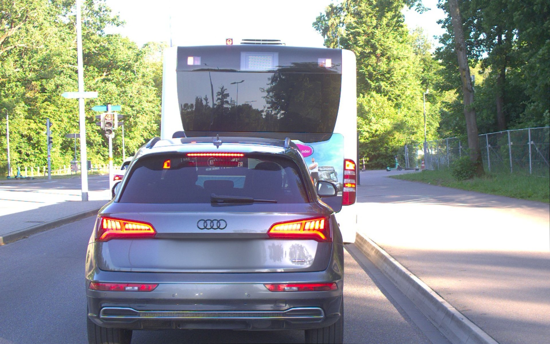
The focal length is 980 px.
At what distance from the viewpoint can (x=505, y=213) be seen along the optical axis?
66.9 ft

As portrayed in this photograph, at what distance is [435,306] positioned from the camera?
30.6 ft

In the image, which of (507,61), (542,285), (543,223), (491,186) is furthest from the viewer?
(507,61)

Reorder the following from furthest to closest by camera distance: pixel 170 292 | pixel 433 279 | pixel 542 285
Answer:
1. pixel 433 279
2. pixel 542 285
3. pixel 170 292

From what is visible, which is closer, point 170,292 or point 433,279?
point 170,292

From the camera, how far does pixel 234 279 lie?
6.55m

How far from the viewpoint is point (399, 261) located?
40.9 ft

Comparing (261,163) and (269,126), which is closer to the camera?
(261,163)

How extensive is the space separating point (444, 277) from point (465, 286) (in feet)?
2.19

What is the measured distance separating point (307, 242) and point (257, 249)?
426 millimetres

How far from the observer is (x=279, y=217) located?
21.8ft

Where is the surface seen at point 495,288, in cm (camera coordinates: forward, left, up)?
(975, -221, -118)

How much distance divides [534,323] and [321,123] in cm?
512

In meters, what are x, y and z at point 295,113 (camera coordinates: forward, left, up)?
(12.34, -0.28, 0.69)

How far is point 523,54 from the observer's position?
4328cm

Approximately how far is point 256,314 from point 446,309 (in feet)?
9.56

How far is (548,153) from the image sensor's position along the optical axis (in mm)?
40440

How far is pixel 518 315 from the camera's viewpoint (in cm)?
814

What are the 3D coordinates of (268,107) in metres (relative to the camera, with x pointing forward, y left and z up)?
(12.36, 0.06, 0.77)

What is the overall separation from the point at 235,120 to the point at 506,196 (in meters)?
16.9

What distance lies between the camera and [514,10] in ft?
138

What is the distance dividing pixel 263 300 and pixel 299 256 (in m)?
0.39

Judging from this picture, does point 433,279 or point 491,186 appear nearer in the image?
point 433,279
